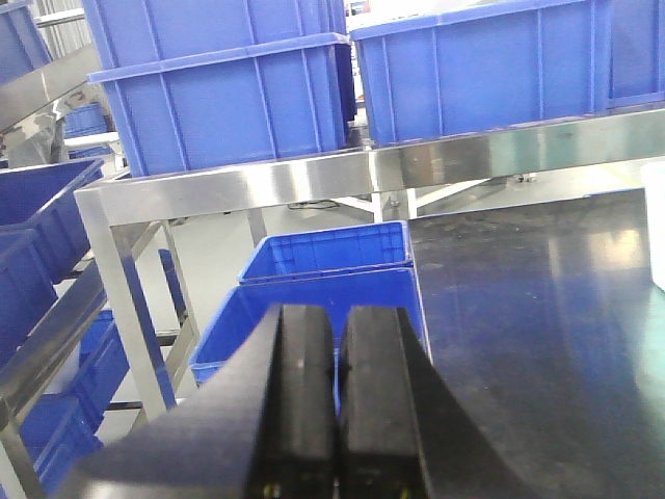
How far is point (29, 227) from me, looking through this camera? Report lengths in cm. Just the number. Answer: 106.4
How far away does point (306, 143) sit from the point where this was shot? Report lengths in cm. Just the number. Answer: 72.3
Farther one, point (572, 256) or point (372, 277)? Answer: point (372, 277)
